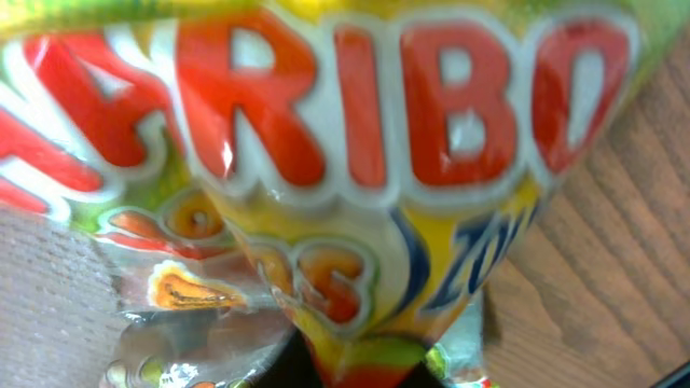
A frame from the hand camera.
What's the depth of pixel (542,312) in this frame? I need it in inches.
5.6 inches

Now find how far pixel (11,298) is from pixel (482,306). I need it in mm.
158 millimetres

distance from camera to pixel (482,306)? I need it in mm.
135 millimetres

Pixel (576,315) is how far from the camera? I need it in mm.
145 millimetres

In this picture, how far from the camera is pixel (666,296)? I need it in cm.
14.7 centimetres

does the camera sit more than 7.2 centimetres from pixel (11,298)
yes

